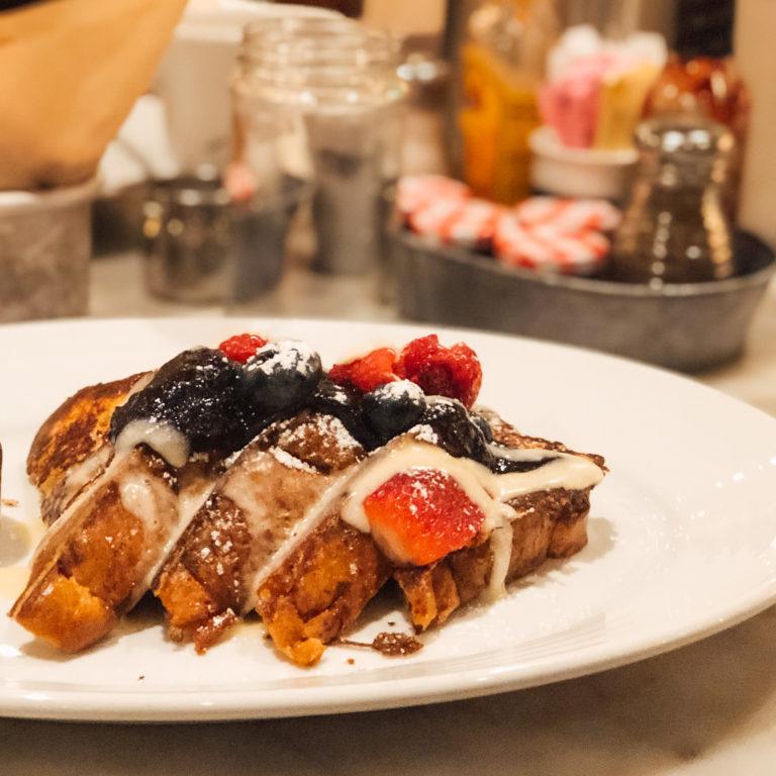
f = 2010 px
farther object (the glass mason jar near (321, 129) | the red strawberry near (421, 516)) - the glass mason jar
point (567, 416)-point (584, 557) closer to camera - point (584, 557)
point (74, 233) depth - 86.7 cm
